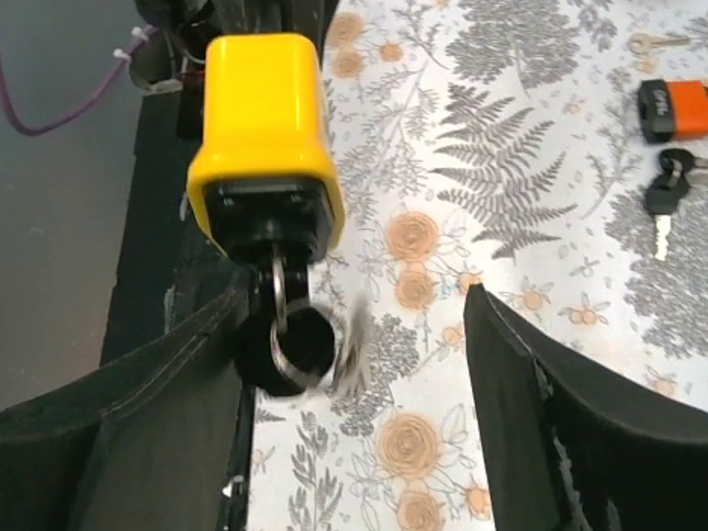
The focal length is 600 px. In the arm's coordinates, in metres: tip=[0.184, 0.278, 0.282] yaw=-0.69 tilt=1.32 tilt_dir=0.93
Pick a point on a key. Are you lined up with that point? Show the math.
Key: pixel (643, 43)
Going straight down, the gripper lands at: (358, 303)
Error right in the picture ≈ 0.173 m
Error up in the picture ≈ 0.283 m
Picture right, in the arm's axes = (cos(yaw), sin(yaw)) = (cos(-0.69), sin(-0.69)) = (0.771, -0.637)
Picture up, in the arm's axes = (-sin(yaw), cos(yaw)) = (0.637, 0.771)
Move = error right × picture right + error up × picture up = 0.173 × (0.771, -0.637) + 0.283 × (0.637, 0.771) = (0.314, 0.108) m
Goal = tip + move = (0.184, 0.278) + (0.314, 0.108) = (0.498, 0.386) m
Distance to move = √(0.314² + 0.108²) = 0.332 m
Lined up (within 0.02 m)? 0.332 ≥ 0.02, so no
